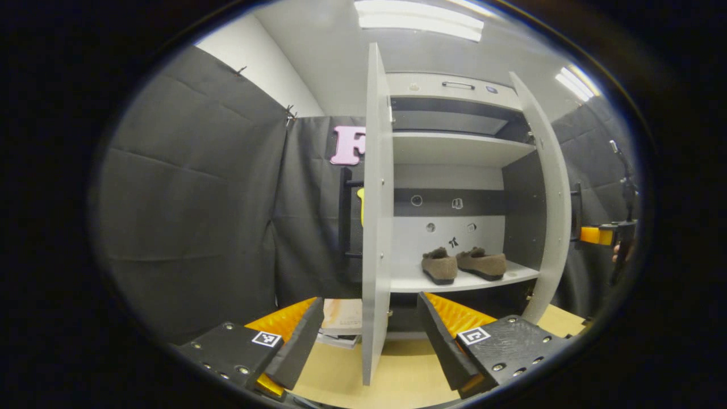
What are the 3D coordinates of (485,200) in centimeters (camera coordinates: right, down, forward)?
(51.4, -3.2, 64.7)

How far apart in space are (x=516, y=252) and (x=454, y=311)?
0.69 metres

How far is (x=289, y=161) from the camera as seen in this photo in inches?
43.00

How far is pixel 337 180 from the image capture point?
1.11 meters

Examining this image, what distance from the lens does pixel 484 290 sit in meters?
0.57

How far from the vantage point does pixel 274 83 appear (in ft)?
4.63

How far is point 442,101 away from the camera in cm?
50.4

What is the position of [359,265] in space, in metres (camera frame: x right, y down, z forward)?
(-0.033, 0.390, 1.022)

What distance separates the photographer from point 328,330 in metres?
0.54

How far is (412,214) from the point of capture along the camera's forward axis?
2.323ft

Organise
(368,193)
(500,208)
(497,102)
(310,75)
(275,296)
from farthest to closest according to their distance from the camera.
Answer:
(310,75)
(275,296)
(500,208)
(497,102)
(368,193)

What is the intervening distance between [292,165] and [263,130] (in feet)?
1.08

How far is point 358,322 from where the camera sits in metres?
0.60

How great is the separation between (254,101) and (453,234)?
1331mm

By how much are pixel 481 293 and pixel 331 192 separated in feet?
3.33

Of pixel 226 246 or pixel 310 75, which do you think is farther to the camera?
pixel 310 75

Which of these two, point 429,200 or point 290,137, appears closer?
point 429,200

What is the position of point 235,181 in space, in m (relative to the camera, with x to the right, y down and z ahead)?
(-0.637, -0.146, 0.728)

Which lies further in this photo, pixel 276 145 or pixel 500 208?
pixel 276 145

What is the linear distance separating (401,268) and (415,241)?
14.0 centimetres

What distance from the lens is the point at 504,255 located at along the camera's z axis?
38.4 centimetres

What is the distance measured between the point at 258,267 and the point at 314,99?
295.6 cm

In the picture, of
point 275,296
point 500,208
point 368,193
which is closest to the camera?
point 368,193
